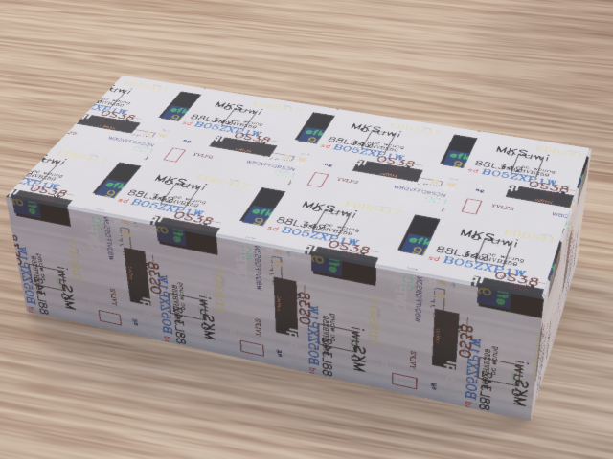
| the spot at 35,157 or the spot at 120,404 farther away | the spot at 35,157 |
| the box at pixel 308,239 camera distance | 395 mm |
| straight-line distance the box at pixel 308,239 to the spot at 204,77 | 209 mm |
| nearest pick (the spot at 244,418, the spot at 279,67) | the spot at 244,418 |
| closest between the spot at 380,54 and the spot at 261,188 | the spot at 261,188 |
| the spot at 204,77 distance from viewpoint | 585 mm |
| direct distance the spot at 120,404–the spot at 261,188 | 83 mm |
